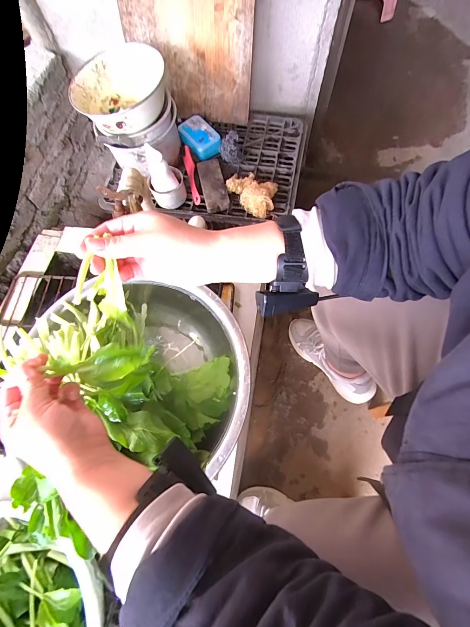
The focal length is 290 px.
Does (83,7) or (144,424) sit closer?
(144,424)

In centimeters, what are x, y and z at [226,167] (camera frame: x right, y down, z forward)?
(-2.1, -38.3, 76.1)

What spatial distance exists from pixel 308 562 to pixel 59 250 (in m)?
0.761

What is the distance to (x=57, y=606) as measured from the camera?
0.360m

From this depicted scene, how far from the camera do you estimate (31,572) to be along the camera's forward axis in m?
0.393

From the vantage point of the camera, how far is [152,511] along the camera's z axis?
226 millimetres

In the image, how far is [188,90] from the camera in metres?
0.746

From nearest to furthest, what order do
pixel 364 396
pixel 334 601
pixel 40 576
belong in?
pixel 334 601, pixel 40 576, pixel 364 396

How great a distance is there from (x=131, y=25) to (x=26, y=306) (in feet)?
2.221

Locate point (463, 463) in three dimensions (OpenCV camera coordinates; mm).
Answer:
(130, 86, 166)

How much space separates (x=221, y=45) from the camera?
2.193 feet

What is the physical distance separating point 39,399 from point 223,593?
222mm

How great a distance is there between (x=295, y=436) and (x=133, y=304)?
529 mm

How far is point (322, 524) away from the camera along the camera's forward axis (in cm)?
30.2

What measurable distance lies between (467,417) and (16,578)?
558 millimetres

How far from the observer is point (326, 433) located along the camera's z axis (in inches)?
29.92

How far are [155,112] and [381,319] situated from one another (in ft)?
1.984

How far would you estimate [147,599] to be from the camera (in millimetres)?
182

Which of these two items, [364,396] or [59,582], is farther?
[364,396]

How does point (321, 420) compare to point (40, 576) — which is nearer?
point (40, 576)

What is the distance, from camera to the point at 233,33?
2.131 ft

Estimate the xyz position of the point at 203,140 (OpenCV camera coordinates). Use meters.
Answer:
(-0.079, -0.436, 0.734)

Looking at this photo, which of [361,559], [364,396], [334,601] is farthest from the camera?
[364,396]
